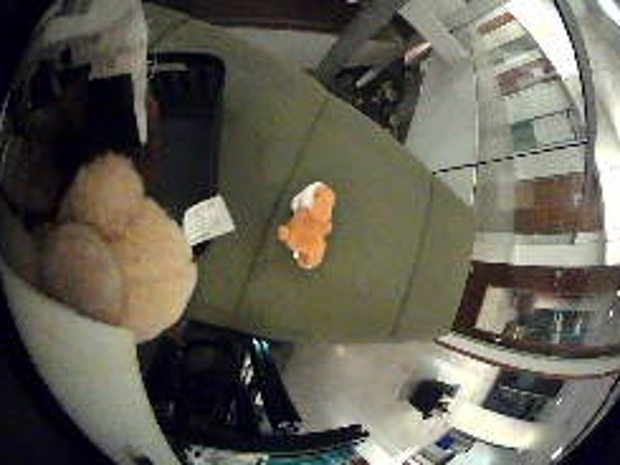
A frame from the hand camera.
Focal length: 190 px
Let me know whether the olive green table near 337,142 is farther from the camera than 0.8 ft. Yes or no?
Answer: Yes
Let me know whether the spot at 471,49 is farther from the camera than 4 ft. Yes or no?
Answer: Yes
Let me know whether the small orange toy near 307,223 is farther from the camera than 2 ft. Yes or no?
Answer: No
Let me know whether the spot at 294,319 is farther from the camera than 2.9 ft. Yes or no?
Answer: No
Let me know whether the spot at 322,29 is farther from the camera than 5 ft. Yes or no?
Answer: Yes
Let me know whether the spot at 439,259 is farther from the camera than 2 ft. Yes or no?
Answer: Yes
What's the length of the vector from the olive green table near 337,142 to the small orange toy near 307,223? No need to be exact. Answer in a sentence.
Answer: The olive green table near 337,142 and the small orange toy near 307,223 sit about 1 ft from each other.
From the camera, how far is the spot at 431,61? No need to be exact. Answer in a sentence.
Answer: The distance between the lens and the spot at 431,61 is 11 ft.
